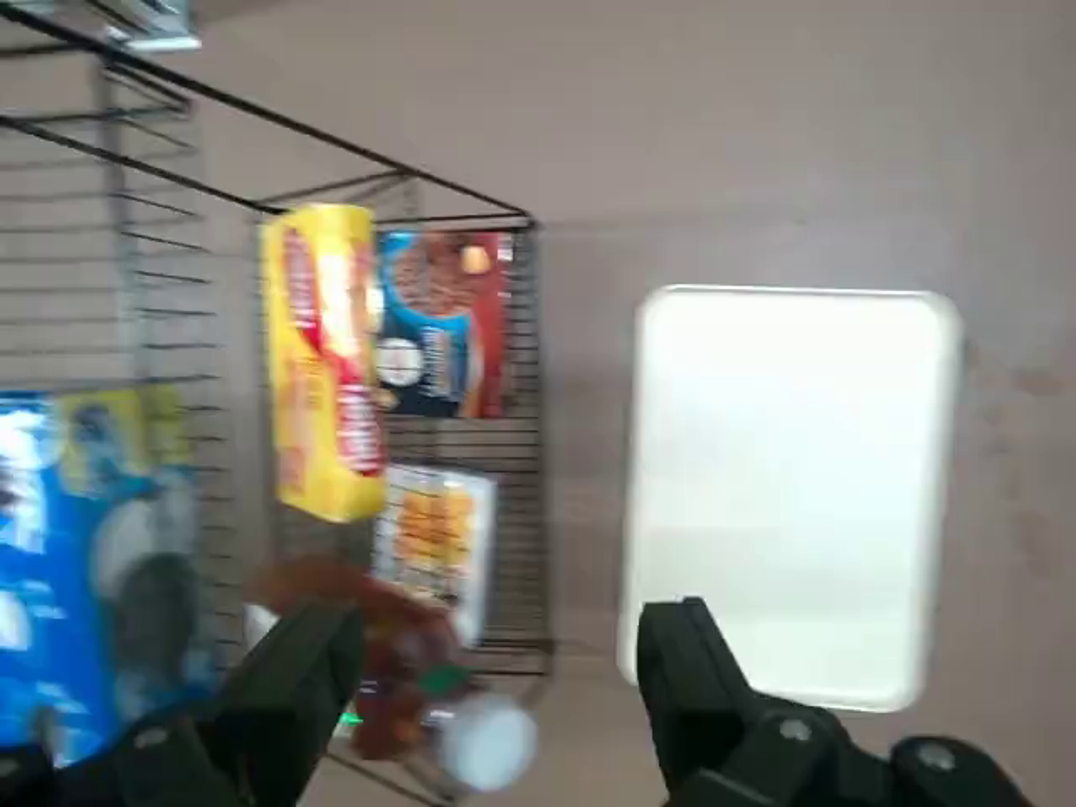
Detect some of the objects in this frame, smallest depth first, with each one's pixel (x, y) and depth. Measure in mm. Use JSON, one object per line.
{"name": "brown plastic bottle", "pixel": [416, 693], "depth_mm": 340}
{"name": "yellow candy box", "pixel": [321, 306], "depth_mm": 416}
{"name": "white plastic tray", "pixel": [791, 448], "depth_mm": 572}
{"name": "black wire basket", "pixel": [110, 271], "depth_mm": 655}

